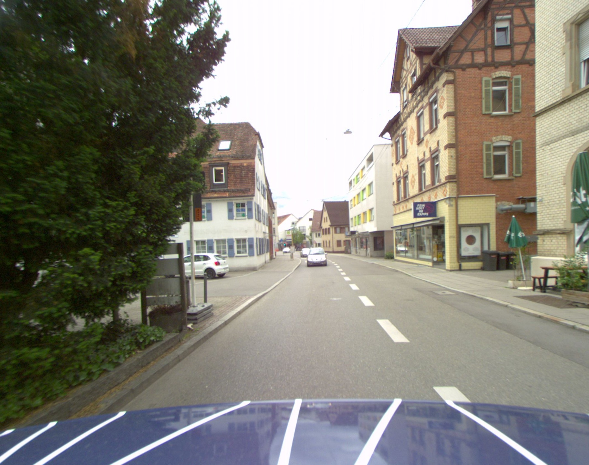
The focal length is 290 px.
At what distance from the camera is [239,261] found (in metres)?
21.6

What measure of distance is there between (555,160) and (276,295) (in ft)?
32.2

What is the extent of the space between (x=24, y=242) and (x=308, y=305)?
285 inches

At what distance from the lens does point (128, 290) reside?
3.16m

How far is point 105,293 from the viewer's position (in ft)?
8.81

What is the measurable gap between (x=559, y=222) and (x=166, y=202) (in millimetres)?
10797

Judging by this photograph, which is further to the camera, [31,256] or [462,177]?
[462,177]

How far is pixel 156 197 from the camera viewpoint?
12.0 feet

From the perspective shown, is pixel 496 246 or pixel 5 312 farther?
pixel 496 246

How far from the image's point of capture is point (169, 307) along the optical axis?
16.8 ft

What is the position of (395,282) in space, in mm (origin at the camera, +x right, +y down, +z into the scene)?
(4759, 2364, 13576)

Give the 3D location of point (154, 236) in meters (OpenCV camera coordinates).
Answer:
(-1.72, 0.05, 3.67)

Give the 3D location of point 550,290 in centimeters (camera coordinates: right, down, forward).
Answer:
(789, 180, 880)

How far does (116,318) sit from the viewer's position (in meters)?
3.17

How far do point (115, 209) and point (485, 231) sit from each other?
17.2 meters

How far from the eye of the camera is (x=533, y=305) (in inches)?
292

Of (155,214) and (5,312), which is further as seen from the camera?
(155,214)

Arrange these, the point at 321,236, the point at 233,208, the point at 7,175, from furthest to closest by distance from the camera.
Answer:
the point at 321,236, the point at 233,208, the point at 7,175

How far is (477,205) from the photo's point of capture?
15130mm

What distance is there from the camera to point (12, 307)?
8.79 ft

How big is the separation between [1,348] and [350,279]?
14025 millimetres

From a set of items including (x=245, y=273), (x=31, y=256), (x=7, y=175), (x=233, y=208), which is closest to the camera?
(x=7, y=175)

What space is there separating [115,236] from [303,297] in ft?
26.4
